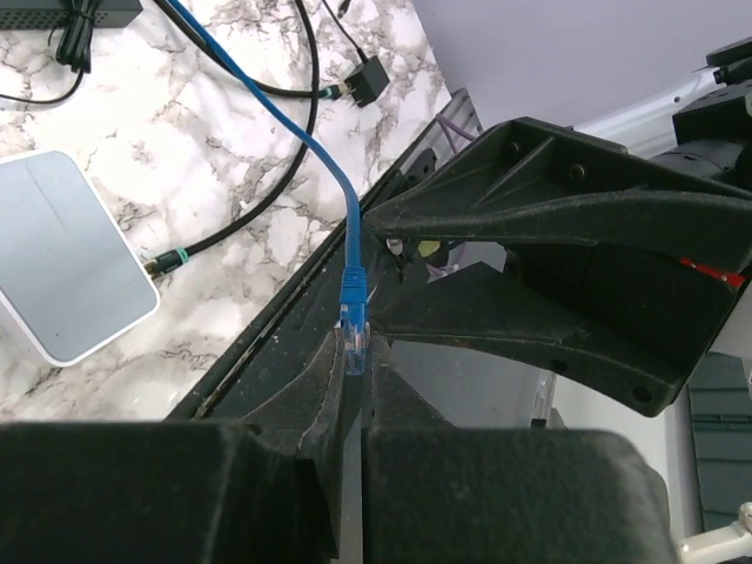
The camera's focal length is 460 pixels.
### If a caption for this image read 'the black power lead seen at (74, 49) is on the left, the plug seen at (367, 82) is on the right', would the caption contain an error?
no

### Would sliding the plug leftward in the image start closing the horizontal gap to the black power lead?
yes

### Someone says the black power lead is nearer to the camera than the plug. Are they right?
yes

